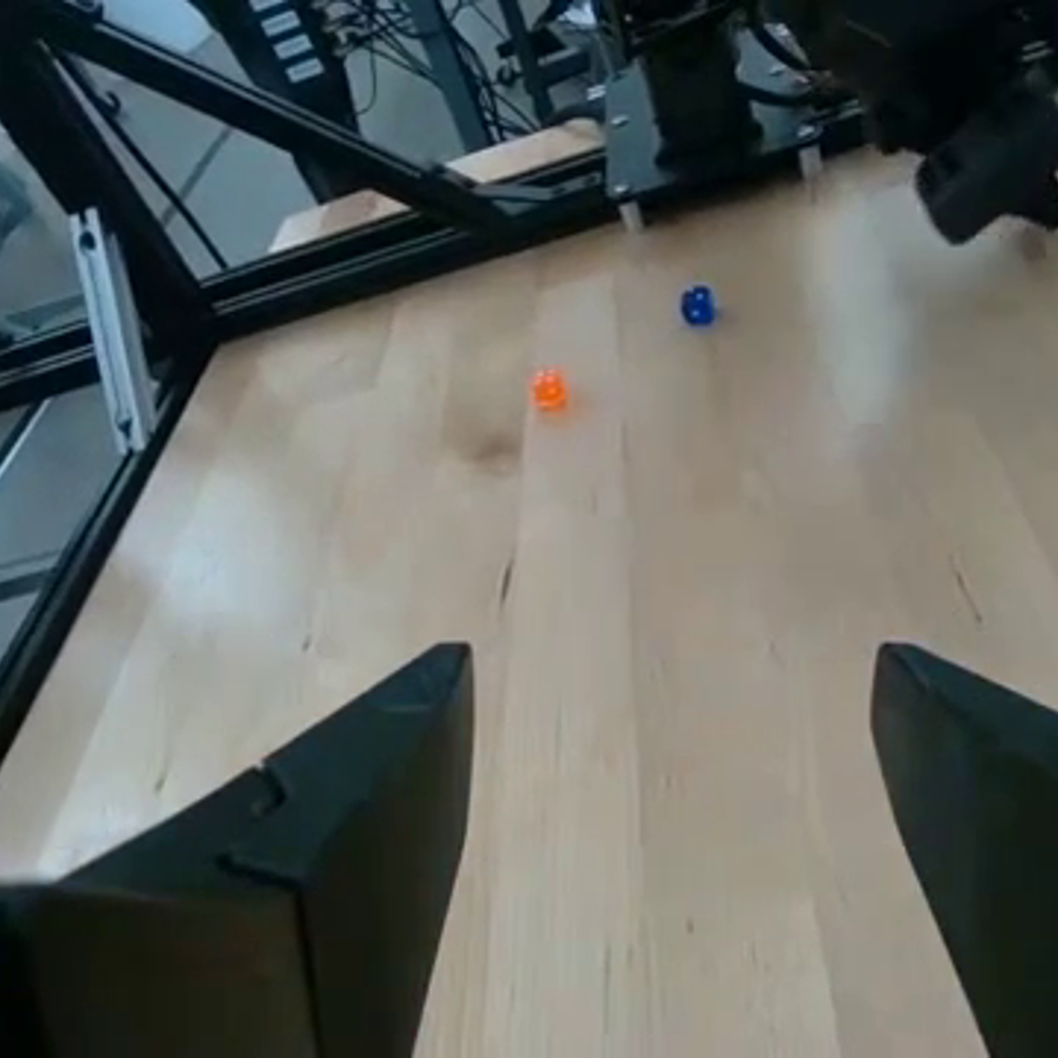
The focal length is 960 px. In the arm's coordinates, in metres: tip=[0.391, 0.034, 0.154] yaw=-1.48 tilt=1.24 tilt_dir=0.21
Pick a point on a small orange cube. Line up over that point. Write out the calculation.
Small orange cube: pixel (551, 386)
Going straight down, the gripper lands: below the image
Offset right in the image ≈ -0.086 m
Offset up in the image ≈ 0.316 m
Image right, in the arm's axes = (cos(yaw), sin(yaw)) = (cos(-1.48), sin(-1.48)) = (0.091, -0.996)
Image up, in the arm's axes = (-sin(yaw), cos(yaw)) = (0.996, 0.091)
Move = offset right * image right + offset up * image up = -0.086 * (0.091, -0.996) + 0.316 * (0.996, 0.091) = (0.307, 0.114) m
Goal = tip + move = (0.391, 0.034) + (0.307, 0.114) = (0.698, 0.148) m
Distance to move = sqrt(0.307^2 + 0.114^2) = 0.327 m
Lined up before moving (within 0.02 m)? 0.327 >= 0.02, so no
